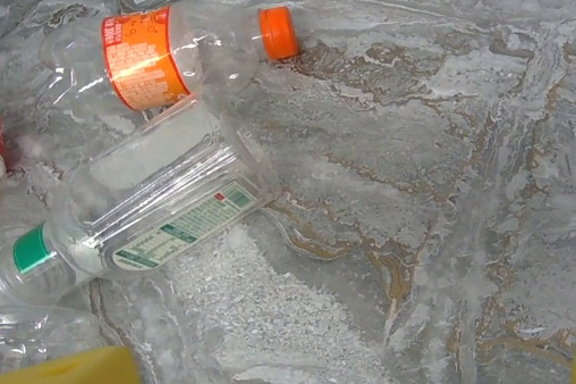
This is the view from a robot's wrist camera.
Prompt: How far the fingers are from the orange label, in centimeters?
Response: Approximately 23.4 cm

